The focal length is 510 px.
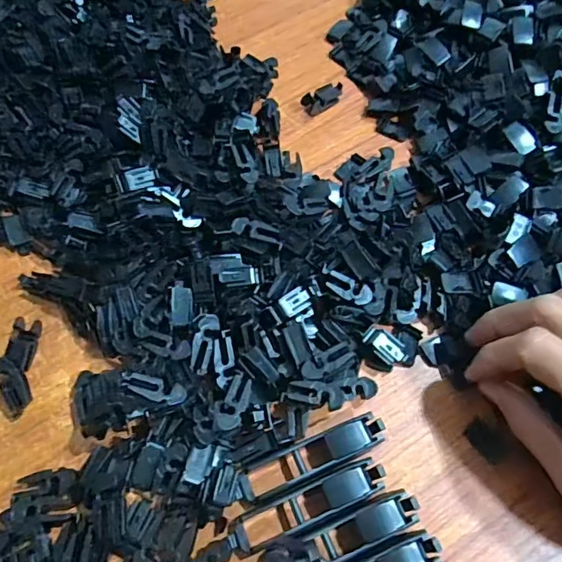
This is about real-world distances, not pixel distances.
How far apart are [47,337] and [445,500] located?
22.0 centimetres

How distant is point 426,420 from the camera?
0.254 m

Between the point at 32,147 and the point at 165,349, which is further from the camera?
the point at 32,147

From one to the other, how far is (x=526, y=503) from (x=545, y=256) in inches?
4.98

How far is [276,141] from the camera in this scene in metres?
0.319

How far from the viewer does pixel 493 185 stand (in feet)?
0.955

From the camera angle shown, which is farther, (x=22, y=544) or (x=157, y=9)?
(x=157, y=9)

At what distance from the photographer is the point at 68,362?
270 mm

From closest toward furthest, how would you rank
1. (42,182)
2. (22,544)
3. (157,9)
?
(22,544) < (42,182) < (157,9)

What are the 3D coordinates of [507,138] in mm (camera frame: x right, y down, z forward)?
(132, -83, 296)

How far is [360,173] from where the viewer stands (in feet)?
1.010

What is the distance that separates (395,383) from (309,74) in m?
0.217

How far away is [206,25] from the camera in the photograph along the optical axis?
35.2cm

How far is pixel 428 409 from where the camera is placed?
256mm

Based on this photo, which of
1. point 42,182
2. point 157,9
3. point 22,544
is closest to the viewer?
point 22,544

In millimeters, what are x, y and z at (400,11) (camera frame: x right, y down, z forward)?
(83, -187, 352)

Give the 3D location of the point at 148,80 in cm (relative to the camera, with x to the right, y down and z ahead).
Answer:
(-8.0, -12.1, 30.6)

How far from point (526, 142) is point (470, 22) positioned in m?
0.091

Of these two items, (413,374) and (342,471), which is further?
(413,374)

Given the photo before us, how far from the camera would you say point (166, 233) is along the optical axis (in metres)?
0.270

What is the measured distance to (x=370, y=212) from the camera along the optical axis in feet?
0.940

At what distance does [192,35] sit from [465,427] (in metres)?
0.295

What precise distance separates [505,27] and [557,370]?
225mm
